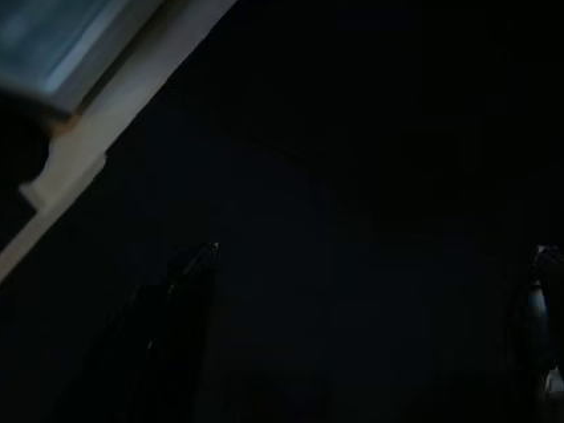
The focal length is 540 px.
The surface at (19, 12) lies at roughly 64.1 cm from the camera.
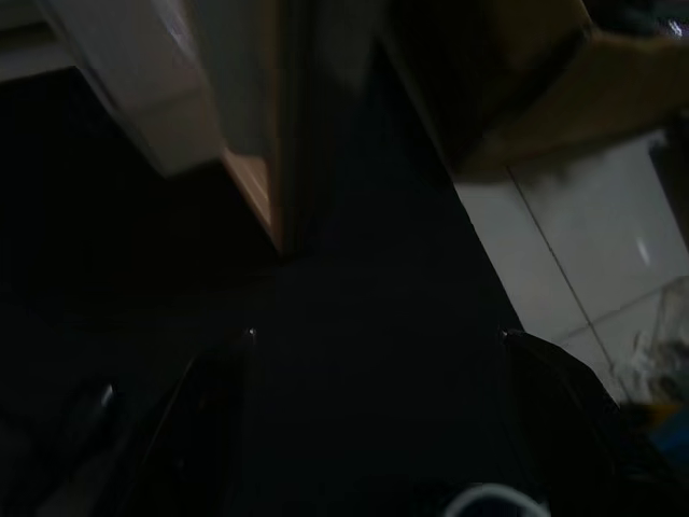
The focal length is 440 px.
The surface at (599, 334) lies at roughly 75.6 cm from the camera.
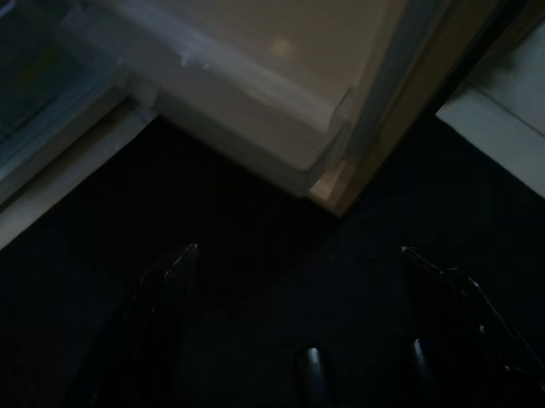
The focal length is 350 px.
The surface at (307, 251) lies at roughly 68.2 cm from the camera.
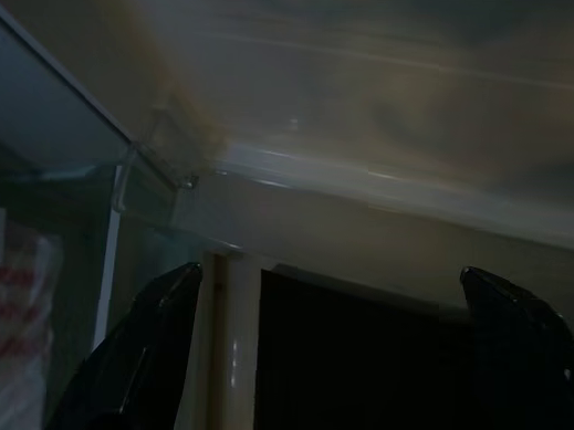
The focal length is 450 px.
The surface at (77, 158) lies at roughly 49.3 cm from the camera.
